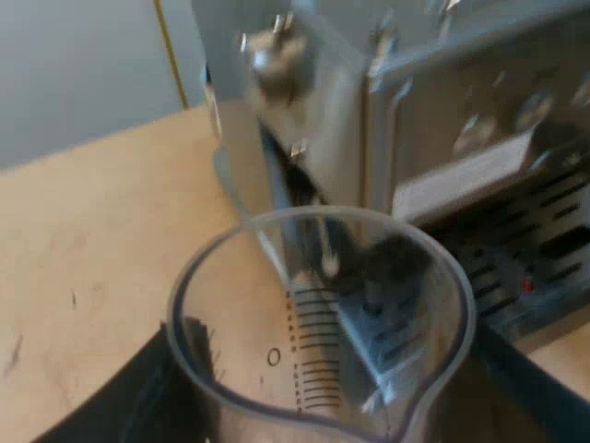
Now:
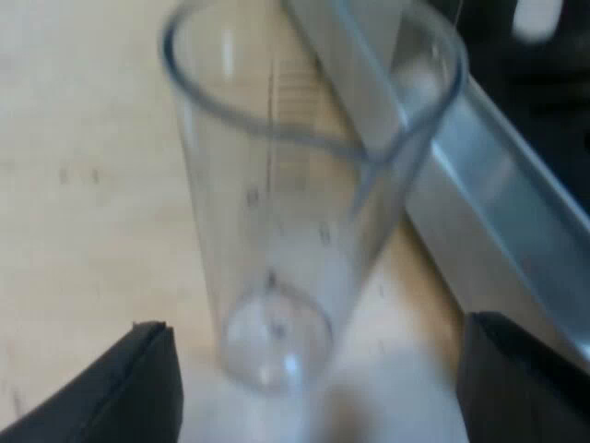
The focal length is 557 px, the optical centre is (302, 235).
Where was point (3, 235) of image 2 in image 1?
hidden
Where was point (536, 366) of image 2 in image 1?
on the gripper
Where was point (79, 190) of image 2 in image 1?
hidden
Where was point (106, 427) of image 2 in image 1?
on the gripper
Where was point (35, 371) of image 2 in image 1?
out of view
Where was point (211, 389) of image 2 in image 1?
out of view
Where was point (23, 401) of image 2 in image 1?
out of view
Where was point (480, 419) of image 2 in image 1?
on the gripper
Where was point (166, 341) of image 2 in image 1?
on the gripper
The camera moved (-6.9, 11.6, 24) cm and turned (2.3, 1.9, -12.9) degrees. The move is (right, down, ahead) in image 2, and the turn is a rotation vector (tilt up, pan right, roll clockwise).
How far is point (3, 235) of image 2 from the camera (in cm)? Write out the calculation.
Same point in image 1: hidden, so can't triangulate
Depth ~ 20.0 cm
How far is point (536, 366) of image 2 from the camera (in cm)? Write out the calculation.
Same point in image 1: it moves with the camera, so can't triangulate
Depth ~ 9.1 cm
